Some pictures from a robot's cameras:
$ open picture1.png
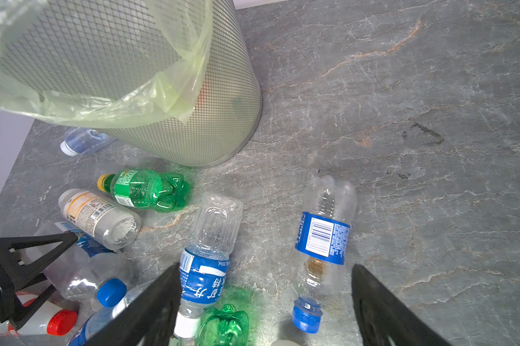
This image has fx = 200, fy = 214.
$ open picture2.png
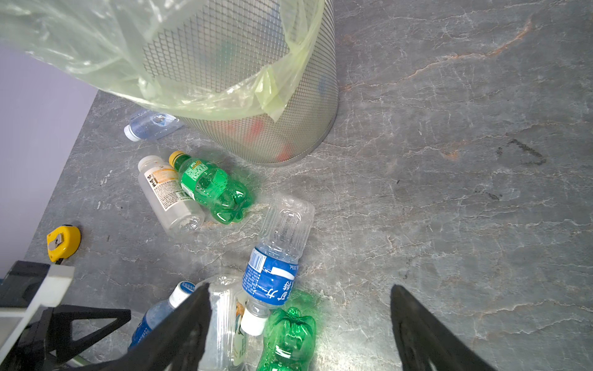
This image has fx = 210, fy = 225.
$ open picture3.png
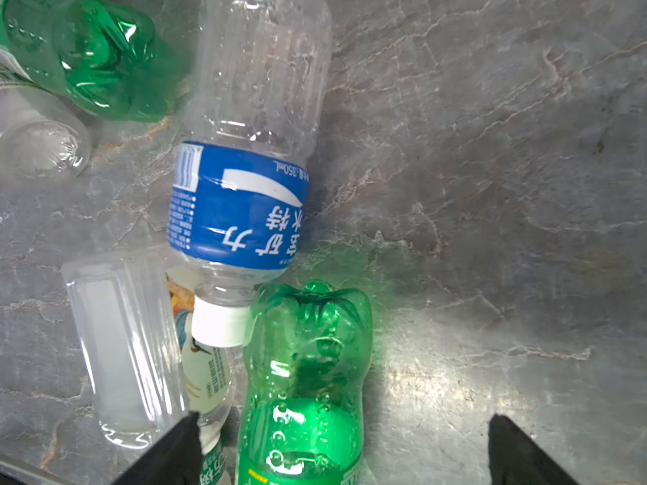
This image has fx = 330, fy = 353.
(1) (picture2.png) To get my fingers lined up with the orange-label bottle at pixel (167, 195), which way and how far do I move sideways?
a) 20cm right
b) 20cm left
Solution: b
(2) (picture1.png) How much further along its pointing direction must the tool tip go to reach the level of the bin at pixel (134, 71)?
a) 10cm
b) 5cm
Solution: a
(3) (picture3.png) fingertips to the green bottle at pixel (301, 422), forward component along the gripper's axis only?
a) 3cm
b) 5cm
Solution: a
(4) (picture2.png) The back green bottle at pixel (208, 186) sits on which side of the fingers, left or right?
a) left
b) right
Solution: a
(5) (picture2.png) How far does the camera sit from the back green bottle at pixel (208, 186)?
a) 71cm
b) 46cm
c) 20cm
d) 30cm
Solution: d
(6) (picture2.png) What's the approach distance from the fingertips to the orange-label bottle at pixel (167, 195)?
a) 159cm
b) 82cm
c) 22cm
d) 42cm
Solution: c
